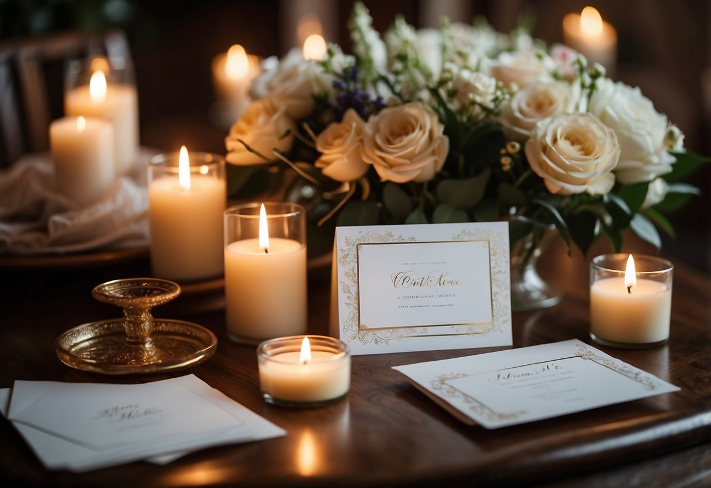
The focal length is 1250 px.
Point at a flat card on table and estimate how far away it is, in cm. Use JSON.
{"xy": [530, 384], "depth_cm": 87.7}
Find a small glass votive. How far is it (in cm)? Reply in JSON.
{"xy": [265, 271], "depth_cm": 94.7}
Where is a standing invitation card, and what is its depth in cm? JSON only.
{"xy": [421, 287], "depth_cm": 95.0}
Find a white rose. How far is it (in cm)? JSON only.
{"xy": [633, 131], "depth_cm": 98.1}
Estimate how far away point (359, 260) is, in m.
0.942
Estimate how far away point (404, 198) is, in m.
1.002
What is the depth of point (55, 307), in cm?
105.6
